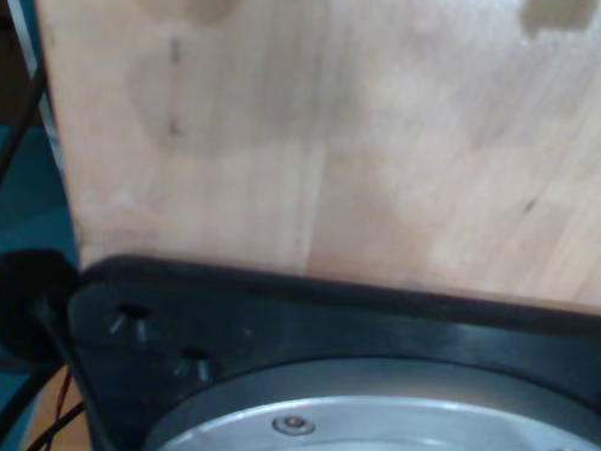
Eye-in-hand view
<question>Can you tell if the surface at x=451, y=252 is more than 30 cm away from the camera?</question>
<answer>nope</answer>
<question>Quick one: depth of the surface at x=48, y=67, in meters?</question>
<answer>Approximately 0.103 m.</answer>
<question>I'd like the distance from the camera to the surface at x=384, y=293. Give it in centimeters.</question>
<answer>Looks like 13.0 cm.</answer>
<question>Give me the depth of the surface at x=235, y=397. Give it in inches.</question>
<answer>Depth: 5.6 in.</answer>
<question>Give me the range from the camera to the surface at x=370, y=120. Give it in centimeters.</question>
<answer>It's roughly 10.5 cm from the lens.</answer>
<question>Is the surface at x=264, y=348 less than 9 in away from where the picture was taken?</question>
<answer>yep</answer>
